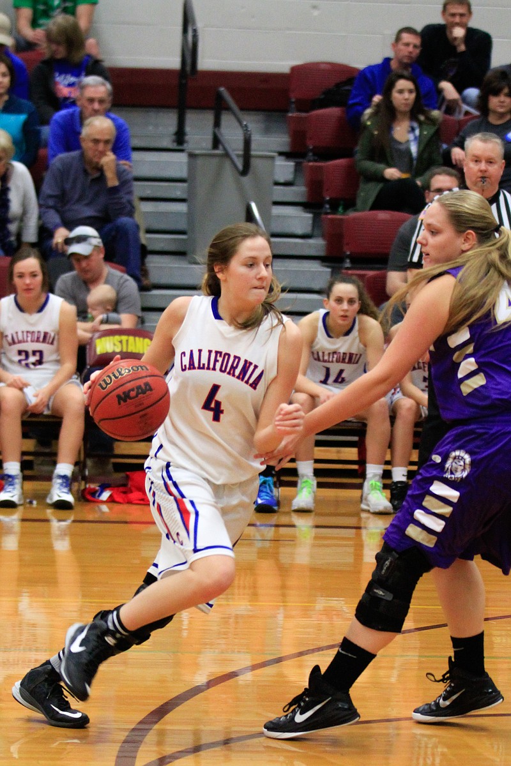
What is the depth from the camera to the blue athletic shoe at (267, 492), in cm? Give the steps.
Opposite edges: (266, 476), (266, 513)
Physical span parallel to the image plane ~ 22.6 cm
Span in pixels = 513 - 476 = 37 px
Focal length ~ 1990 px
Distance from the camera = focal length * physical span / span in pixels = 1990 * 22.6 / 37 = 1215.5 cm
